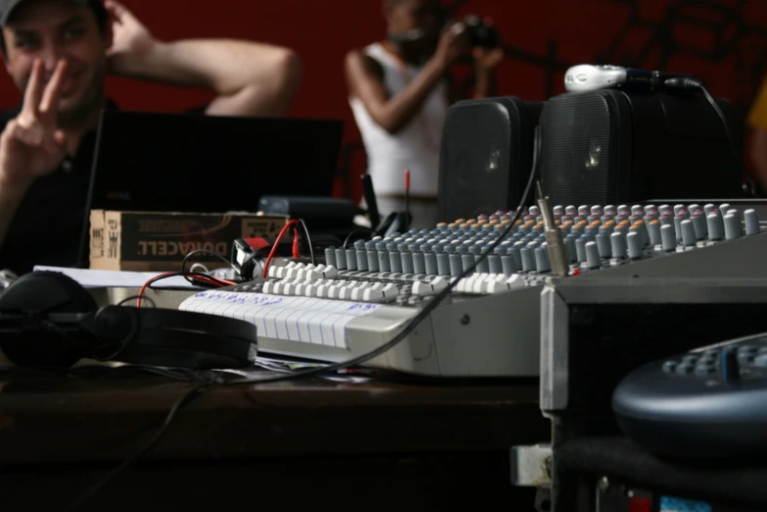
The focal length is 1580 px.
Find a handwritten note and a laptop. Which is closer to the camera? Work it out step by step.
Handwritten note: pixel (283, 314), depth ≈ 142.2 cm
Laptop: pixel (208, 162), depth ≈ 222.5 cm
Compare the depths: 142.2 < 222.5
Closer to the camera: handwritten note
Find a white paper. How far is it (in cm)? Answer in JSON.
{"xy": [117, 279], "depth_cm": 181.0}
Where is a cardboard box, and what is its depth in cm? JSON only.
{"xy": [170, 237], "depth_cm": 205.9}
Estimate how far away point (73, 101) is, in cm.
291.7
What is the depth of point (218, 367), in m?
1.368
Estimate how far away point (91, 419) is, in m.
1.228
